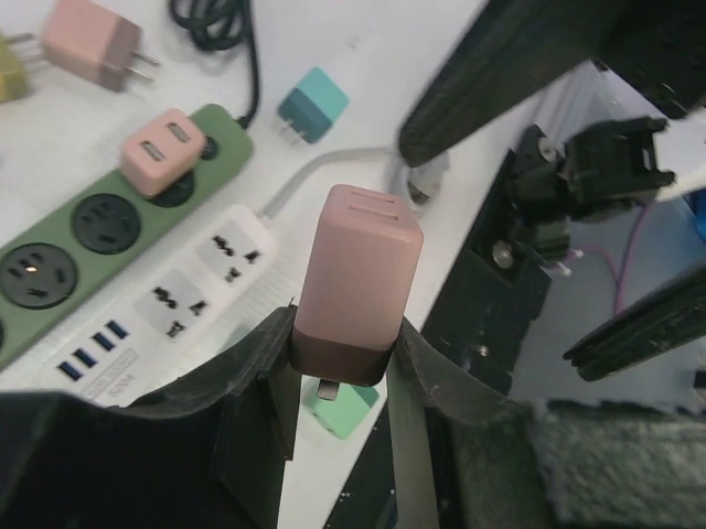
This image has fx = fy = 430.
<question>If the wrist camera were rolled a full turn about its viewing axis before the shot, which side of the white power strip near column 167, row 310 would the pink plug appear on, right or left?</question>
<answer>right</answer>
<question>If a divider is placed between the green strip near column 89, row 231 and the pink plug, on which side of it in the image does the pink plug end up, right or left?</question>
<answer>right</answer>
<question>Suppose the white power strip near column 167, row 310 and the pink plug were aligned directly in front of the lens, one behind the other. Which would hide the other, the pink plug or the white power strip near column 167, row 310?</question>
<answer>the pink plug</answer>
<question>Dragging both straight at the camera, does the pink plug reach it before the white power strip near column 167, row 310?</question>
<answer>yes</answer>
